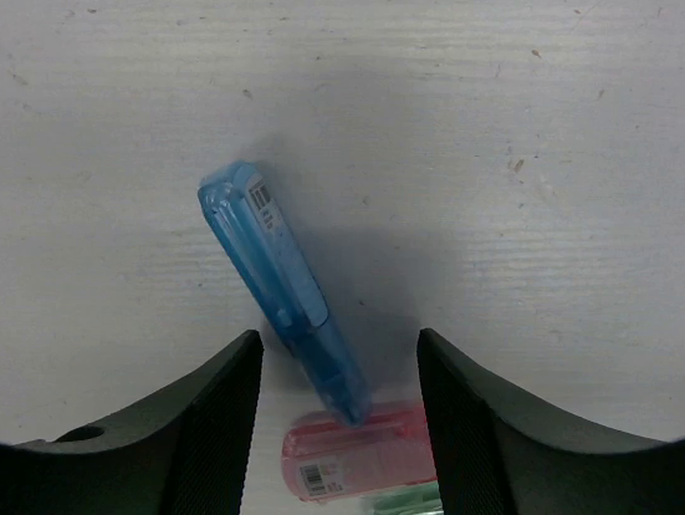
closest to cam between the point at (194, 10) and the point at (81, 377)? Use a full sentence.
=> Of the two, the point at (194, 10) and the point at (81, 377), the one nearest the camera is the point at (194, 10).
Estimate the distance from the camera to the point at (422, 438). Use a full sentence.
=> The estimated depth of the point at (422, 438) from the camera is 15.1 centimeters.
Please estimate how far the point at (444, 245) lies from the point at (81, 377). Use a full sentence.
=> The real-world distance between the point at (444, 245) and the point at (81, 377) is approximately 12.7 centimeters.
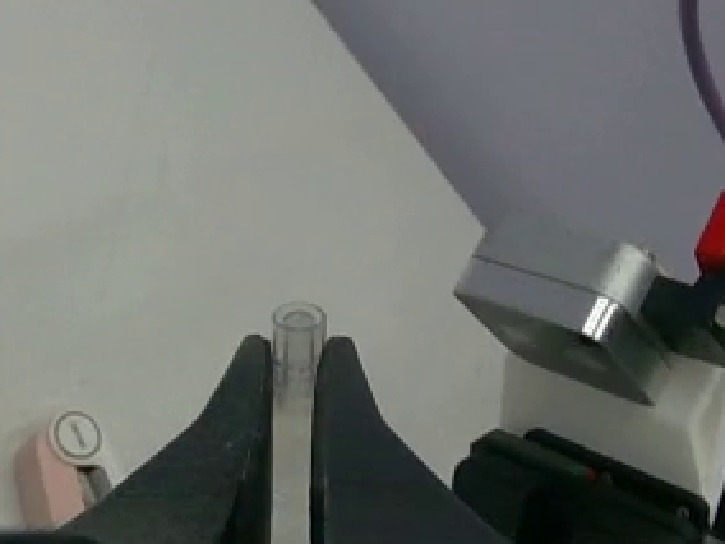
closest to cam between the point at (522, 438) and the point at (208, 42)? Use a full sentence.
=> Of the two, the point at (522, 438) and the point at (208, 42), the one nearest the camera is the point at (522, 438).
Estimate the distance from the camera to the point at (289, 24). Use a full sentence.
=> The estimated depth of the point at (289, 24) from the camera is 74.6 centimeters.
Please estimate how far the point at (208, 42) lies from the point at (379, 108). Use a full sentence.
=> The real-world distance between the point at (208, 42) and the point at (379, 108) is approximately 15.5 centimeters.
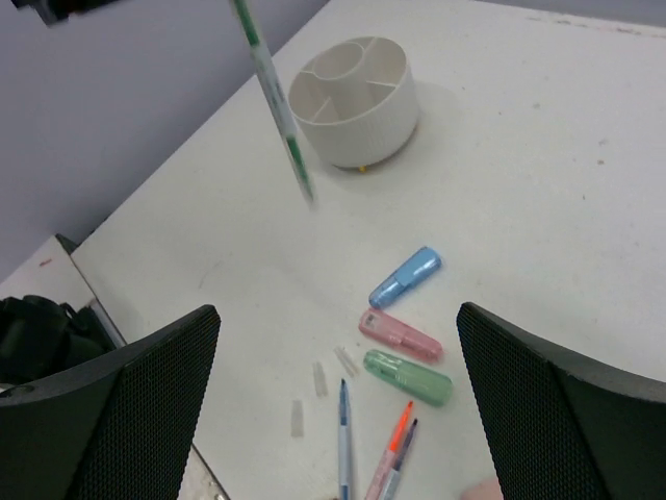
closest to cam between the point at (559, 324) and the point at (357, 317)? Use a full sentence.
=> Of the two, the point at (559, 324) and the point at (357, 317), the one nearest the camera is the point at (559, 324).
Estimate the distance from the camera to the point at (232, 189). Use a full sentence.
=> The estimated depth of the point at (232, 189) from the camera is 59.3 centimeters.
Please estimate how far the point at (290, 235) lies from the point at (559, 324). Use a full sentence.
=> The real-world distance between the point at (290, 235) and the point at (559, 324) is approximately 31.0 centimeters.
